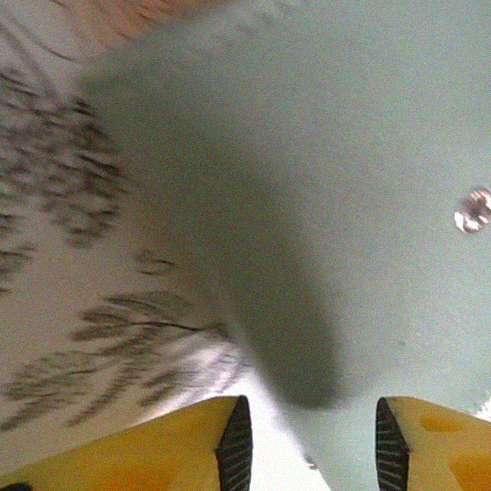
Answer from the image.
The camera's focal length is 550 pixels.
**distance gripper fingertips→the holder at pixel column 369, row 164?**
4.5 cm.

